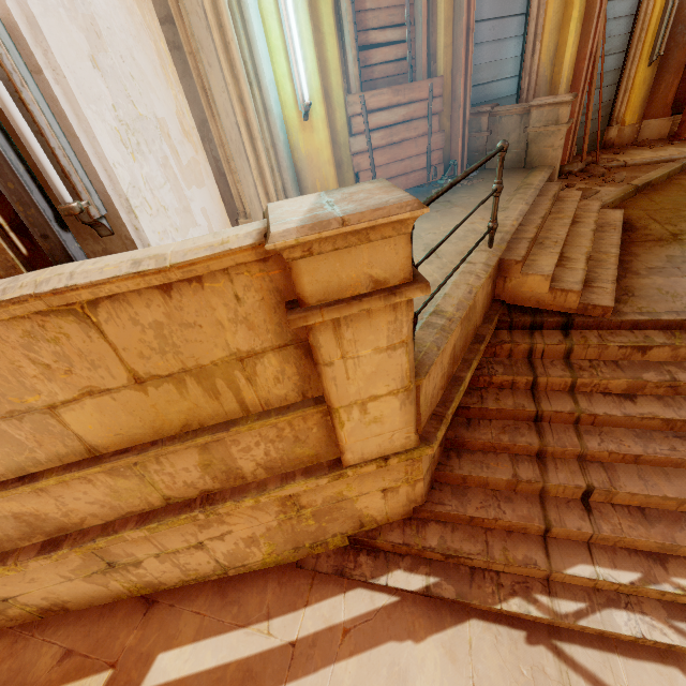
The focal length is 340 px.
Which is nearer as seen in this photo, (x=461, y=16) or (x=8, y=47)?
(x=8, y=47)

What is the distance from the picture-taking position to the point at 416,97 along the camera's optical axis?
17.4 ft

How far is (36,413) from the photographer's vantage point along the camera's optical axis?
1.94m

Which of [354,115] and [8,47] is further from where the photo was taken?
[354,115]

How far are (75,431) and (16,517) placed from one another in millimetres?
937

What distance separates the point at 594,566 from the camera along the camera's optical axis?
2.91m

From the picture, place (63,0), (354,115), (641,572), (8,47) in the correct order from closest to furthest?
(8,47) < (63,0) < (641,572) < (354,115)

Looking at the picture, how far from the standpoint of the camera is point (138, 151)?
6.96 ft

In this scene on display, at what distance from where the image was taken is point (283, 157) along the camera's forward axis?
4551mm

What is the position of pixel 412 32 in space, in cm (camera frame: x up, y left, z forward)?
(457, -102, 505)

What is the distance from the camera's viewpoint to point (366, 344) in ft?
6.55

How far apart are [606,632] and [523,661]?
702 mm

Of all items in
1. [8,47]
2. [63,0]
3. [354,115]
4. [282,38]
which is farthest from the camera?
[354,115]

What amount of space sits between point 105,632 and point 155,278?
342 centimetres

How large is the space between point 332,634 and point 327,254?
3.28 meters

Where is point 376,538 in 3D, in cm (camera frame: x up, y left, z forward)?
(-192, -33, 337)

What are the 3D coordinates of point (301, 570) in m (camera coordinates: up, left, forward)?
(-2.28, 0.41, 3.43)

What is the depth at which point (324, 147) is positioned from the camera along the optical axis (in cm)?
489

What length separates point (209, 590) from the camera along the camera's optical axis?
329cm

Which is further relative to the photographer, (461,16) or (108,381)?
(461,16)

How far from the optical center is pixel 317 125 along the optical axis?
4715 mm

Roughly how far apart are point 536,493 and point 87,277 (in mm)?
3881

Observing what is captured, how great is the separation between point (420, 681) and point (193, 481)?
2.39 metres
